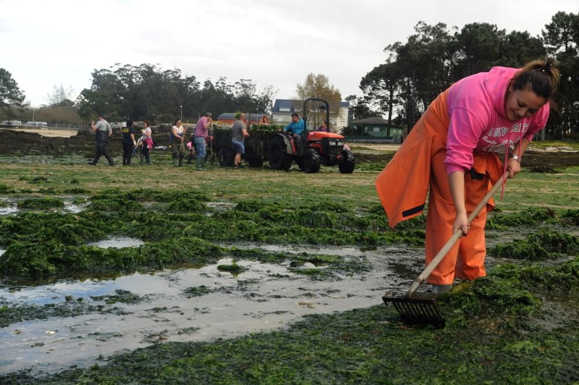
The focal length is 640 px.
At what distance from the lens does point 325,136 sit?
19.2 m

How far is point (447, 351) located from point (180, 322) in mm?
1515

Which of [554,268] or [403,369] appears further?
[554,268]

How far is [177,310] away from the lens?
3.95 metres

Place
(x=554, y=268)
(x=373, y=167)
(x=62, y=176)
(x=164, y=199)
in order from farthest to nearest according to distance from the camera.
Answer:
(x=373, y=167) → (x=62, y=176) → (x=164, y=199) → (x=554, y=268)

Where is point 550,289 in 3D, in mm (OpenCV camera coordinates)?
(1890, 701, 4605)

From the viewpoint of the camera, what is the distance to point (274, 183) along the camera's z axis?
46.3 ft

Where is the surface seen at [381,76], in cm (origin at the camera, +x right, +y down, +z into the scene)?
(1130, -1417, 7775)

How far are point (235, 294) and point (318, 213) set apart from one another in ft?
12.1

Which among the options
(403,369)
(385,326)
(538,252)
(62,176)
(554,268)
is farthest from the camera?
(62,176)

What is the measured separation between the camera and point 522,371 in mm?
2951

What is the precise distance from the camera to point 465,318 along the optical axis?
3.73 metres

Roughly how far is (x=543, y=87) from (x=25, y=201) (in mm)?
7624

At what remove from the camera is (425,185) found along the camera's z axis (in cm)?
392

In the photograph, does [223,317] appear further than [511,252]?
No

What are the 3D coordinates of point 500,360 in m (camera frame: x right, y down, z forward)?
(1.03, 0.82, 3.09)

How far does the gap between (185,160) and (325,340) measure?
79.3 feet

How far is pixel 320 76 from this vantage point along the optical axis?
76688 millimetres

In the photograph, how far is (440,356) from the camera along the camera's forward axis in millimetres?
3143

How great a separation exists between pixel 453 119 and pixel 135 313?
221 cm

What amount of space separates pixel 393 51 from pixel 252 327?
71.8 m

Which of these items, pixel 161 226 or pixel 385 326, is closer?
pixel 385 326

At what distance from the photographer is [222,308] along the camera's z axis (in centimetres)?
402
